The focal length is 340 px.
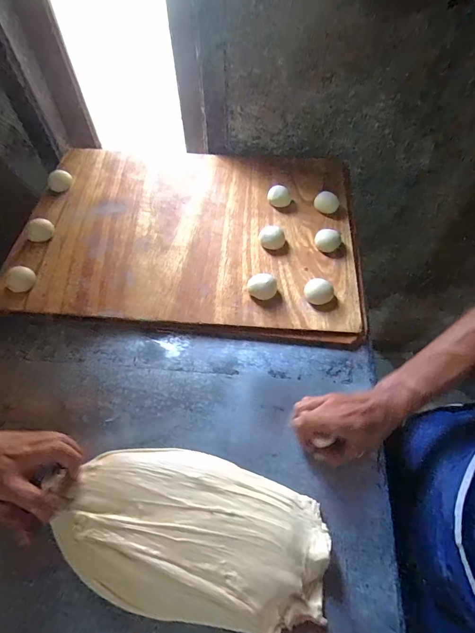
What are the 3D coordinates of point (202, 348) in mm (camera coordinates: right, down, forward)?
(-55, 49, 529)

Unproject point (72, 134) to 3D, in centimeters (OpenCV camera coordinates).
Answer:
(-39.2, -43.4, 81.4)

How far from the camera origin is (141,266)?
595 mm

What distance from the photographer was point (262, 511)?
1.289 ft

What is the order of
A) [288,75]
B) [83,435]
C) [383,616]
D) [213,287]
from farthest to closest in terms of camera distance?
[288,75] → [213,287] → [83,435] → [383,616]

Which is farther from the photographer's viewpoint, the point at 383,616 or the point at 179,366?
the point at 179,366

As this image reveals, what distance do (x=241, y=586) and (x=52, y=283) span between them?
1.673ft

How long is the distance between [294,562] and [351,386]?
0.23 metres

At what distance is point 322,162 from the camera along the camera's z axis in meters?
0.79

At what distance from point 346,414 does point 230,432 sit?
0.15m

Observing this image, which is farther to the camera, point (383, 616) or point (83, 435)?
point (83, 435)

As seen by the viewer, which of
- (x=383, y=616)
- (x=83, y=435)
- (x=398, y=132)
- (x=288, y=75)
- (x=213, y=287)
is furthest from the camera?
(x=398, y=132)

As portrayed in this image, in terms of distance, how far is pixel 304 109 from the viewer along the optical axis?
681 mm

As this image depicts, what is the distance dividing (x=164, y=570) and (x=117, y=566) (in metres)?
0.05

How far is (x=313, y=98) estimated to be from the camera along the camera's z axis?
0.66 metres

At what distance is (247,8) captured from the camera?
0.56 m

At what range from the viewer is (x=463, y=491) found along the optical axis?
14.31 inches

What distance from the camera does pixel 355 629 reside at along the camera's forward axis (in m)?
0.36

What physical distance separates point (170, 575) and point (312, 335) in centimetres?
35.0

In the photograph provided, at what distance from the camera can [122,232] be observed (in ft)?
2.11

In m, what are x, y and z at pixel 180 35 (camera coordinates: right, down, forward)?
(-0.112, -0.546, 0.665)

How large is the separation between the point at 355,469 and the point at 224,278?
343mm
